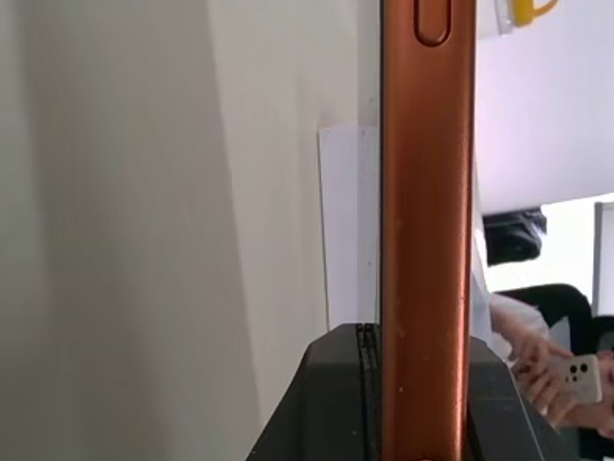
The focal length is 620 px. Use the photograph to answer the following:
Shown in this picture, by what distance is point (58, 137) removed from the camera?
124 millimetres

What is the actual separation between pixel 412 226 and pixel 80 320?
80mm

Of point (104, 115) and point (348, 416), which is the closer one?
point (348, 416)

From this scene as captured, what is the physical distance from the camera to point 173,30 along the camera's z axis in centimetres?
17.3

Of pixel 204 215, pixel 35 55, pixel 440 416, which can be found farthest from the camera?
pixel 204 215

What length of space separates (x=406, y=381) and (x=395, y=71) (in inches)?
1.26

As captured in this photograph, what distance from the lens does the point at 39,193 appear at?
0.385 feet

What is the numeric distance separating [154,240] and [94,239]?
0.069ft

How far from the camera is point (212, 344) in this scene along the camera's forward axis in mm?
164

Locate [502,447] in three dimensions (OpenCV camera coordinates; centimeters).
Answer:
(2.1, 2.3, 6.4)

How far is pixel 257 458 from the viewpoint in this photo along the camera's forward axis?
0.221 ft

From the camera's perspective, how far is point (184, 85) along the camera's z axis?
174 millimetres

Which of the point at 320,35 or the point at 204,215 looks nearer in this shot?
the point at 204,215

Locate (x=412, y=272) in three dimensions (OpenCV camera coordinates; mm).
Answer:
(11, 4, 63)

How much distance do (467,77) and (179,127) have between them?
11.4cm

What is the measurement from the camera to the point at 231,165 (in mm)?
192

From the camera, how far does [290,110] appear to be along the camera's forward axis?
0.819 feet
